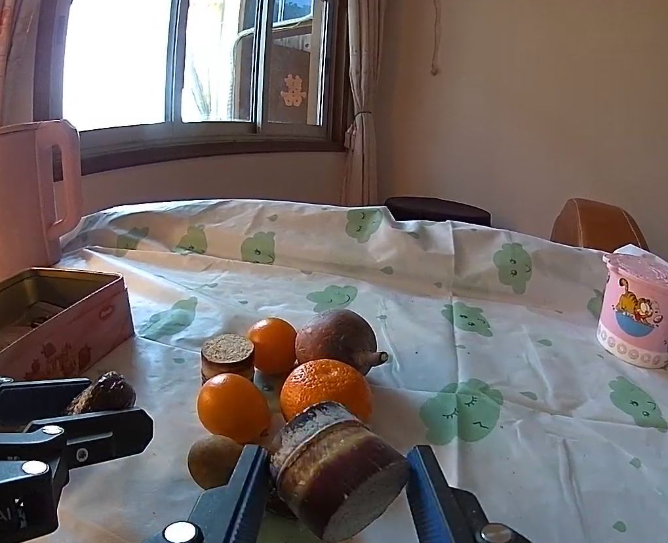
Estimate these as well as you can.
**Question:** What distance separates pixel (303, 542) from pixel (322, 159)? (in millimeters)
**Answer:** Looks like 2289 mm.

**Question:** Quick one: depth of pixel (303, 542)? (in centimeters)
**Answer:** 13.3 cm from the camera.

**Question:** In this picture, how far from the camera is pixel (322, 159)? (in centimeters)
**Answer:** About 229.1 cm.

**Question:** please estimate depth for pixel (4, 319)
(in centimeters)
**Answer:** That's 29.3 cm.

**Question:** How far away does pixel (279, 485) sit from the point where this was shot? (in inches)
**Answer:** Its depth is about 3.8 in.

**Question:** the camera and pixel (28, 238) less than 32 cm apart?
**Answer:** No

